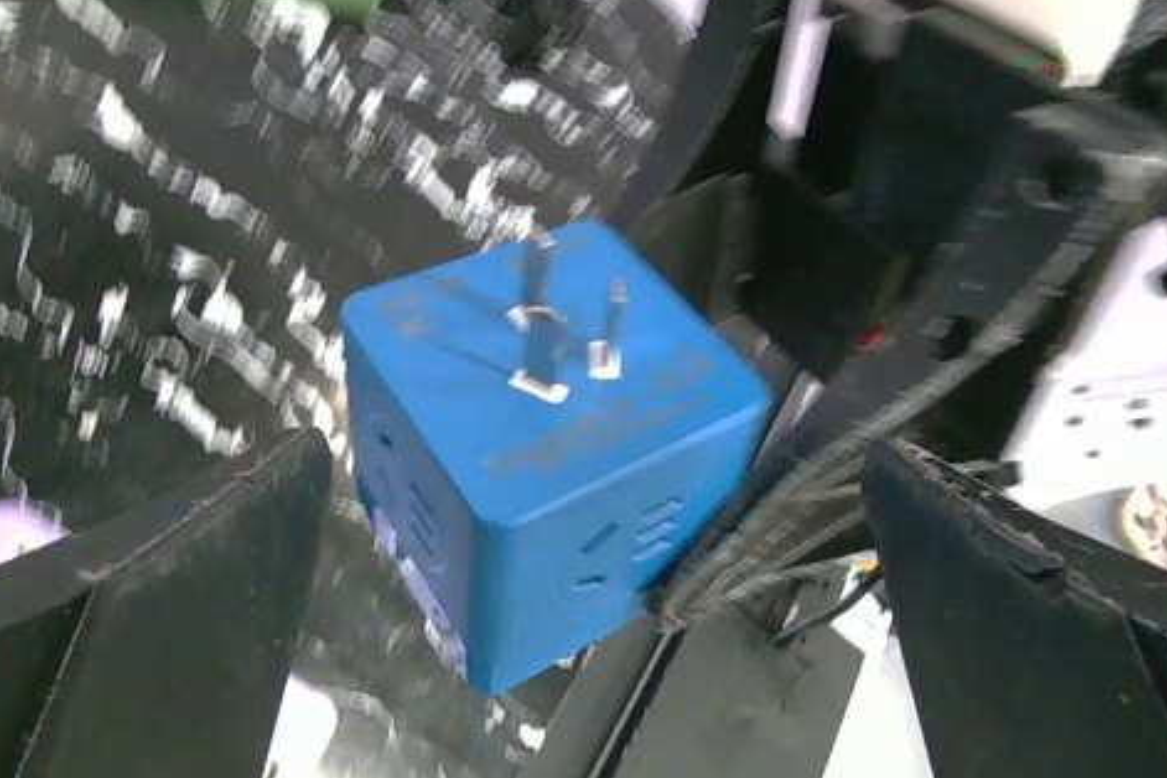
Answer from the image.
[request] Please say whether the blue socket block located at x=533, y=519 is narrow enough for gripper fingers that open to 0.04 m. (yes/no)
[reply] No
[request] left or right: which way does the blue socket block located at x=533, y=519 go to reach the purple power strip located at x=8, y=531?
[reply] left
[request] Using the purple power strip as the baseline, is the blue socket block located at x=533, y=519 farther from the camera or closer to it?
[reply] closer
